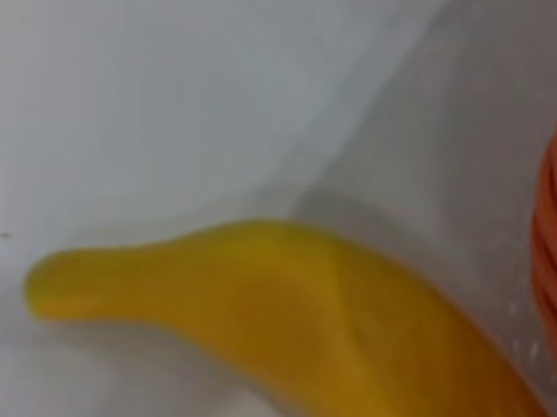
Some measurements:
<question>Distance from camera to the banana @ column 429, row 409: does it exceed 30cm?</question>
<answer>No</answer>
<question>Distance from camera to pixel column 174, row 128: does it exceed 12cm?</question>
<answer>Yes</answer>
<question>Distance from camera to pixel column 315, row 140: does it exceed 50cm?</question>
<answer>No</answer>
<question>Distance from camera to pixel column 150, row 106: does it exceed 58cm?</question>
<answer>No</answer>
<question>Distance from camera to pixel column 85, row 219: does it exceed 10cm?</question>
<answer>Yes</answer>
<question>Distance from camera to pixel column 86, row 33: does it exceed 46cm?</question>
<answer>No</answer>
